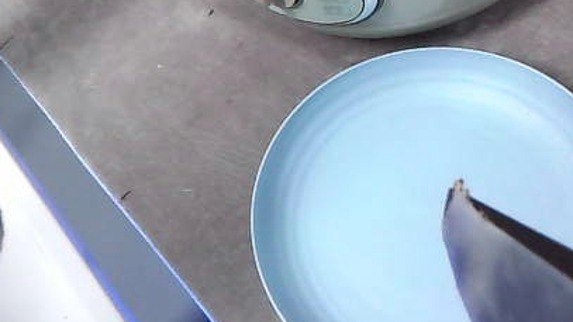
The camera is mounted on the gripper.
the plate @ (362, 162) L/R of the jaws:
right
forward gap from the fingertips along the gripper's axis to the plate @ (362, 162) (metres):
0.231
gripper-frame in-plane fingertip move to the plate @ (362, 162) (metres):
0.085 right, 0.115 down
